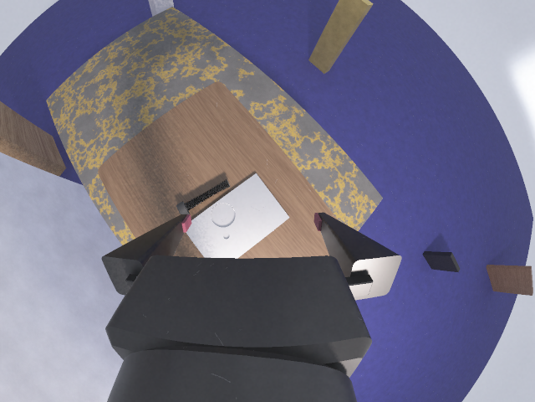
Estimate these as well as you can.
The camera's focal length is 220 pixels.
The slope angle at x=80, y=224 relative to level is 90°.
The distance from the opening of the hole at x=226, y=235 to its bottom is 4 mm.
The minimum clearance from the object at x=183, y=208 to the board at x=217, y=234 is 9 mm.
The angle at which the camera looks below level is 78°.
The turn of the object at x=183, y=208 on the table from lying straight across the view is 31°.
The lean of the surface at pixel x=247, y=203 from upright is 90°.
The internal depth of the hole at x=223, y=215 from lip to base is 5 mm.
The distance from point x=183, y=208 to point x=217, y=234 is 91 mm.
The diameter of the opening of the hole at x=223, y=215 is 54 mm.
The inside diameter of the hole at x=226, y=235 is 14 mm.
